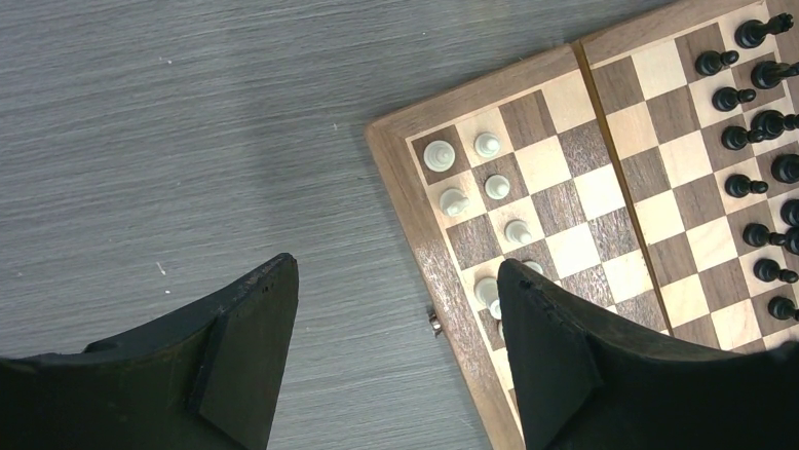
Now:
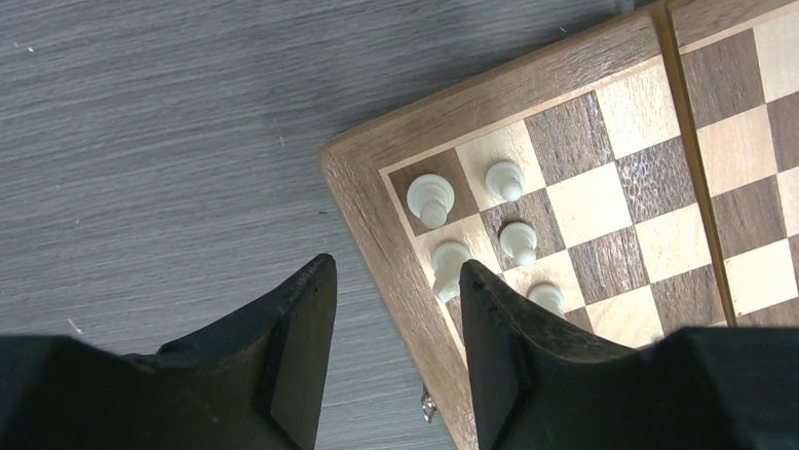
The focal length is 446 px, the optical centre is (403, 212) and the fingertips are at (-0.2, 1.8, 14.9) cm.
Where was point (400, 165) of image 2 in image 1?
[419, 136]
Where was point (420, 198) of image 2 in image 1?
[432, 157]
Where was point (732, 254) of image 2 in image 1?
[638, 200]
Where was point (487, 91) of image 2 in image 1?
[475, 89]
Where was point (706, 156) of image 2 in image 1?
[613, 133]
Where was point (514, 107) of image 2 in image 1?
[492, 99]
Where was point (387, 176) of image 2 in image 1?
[410, 142]
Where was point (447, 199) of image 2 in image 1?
[449, 158]
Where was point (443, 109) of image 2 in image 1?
[447, 99]
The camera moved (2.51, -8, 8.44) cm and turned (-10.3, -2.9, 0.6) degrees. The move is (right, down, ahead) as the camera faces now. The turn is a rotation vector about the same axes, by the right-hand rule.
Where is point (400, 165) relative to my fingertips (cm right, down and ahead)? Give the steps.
Same point in image 1: (419, 136)
Lens distortion: small
With the camera's turn undone = (419, 136) rotated by (10.3, 2.9, -0.6) degrees = (442, 49)
Disparity in y = 49 - 165 = -116 px
Pixels from centre = 49 - 212 = -163 px
Depth = (focal length * move down - pixels from centre * move ahead) / disparity = (446 * (-8) - (-163) * 8.44) / (-116) = (-3568 - (-1375.72)) / (-116) = -2192.28 / (-116) = 18.9 cm
Right of the camera = (x - centre x) * depth / focal length = (400 - 403) * 18.9 / 446 = -0.1 cm
Down from the camera = (y - centre y) * depth / focal length = (165 - 212) * 18.9 / 446 = -2.0 cm
Offset = (right, down, depth) - fingertips = (-0.1, -2.0, 18.9) - (-0.2, 1.8, 14.9) = (0.1, -3.8, 4.0) cm
Would the fingertips close on that exact spot? no
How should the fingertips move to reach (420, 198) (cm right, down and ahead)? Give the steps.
Same point in image 1: (432, 157)
Lens distortion: small
With the camera's turn undone = (432, 157) rotated by (10.3, 2.9, -0.6) degrees = (455, 72)
Disparity in y = 72 - 198 = -126 px
Pixels from centre = 72 - 212 = -140 px
Depth = (focal length * move down - pixels from centre * move ahead) / disparity = (446 * (-8) - (-140) * 8.44) / (-126) = (-3568 - (-1181.6)) / (-126) = -2386.4 / (-126) = 18.9 cm
Right of the camera = (x - centre x) * depth / focal length = (420 - 403) * 18.9 / 446 = 0.7 cm
Down from the camera = (y - centre y) * depth / focal length = (198 - 212) * 18.9 / 446 = -0.6 cm
Offset = (right, down, depth) - fingertips = (0.7, -0.6, 18.9) - (-0.2, 1.8, 14.9) = (0.9, -2.4, 4.0) cm
Would the fingertips close on that exact spot? no
